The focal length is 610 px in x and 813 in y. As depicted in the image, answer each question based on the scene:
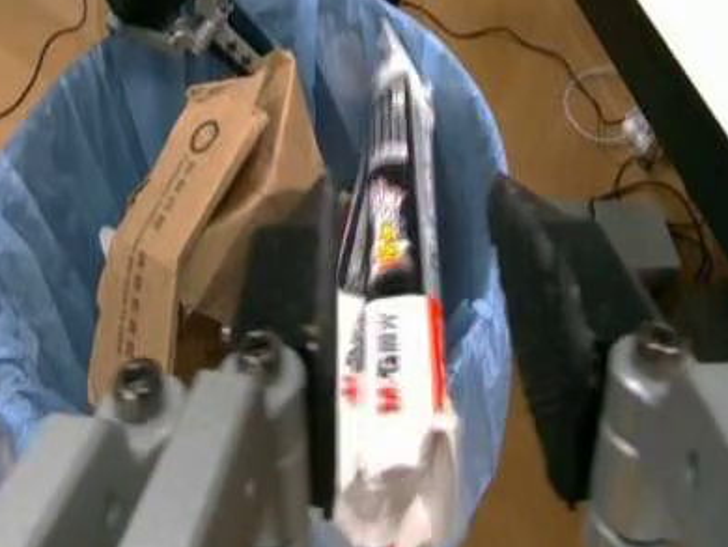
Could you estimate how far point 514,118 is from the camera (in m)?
1.426

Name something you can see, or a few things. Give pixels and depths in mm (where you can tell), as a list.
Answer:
- bin [2, 264]: 248 mm
- long red-and-white wrapper [383, 361]

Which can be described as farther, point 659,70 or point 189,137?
point 659,70

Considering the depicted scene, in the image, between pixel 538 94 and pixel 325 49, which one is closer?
pixel 325 49

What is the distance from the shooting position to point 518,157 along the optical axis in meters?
1.364

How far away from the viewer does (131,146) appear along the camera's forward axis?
0.316m

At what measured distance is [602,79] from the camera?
1537 millimetres

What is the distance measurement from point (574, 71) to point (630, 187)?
0.982 feet

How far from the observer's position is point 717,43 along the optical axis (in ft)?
1.008

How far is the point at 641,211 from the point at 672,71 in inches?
41.90

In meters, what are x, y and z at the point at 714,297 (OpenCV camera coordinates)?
(0.652, 0.032, 1.133)

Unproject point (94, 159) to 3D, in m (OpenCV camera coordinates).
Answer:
(-0.136, -0.043, 0.297)

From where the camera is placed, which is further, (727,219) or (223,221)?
(727,219)

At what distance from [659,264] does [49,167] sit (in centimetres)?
120.7

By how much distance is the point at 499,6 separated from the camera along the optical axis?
1621 mm

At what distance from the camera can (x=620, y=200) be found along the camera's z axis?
53.17 inches

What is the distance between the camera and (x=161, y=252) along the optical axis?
196 mm

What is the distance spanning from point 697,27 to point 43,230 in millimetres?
336
